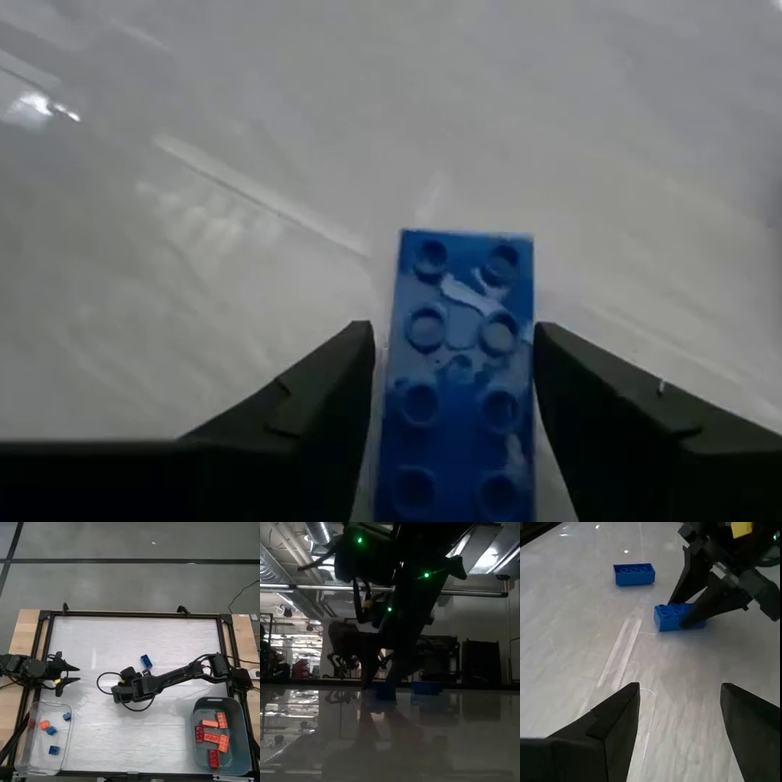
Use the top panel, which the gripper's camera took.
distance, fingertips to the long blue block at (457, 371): 0.3 in.
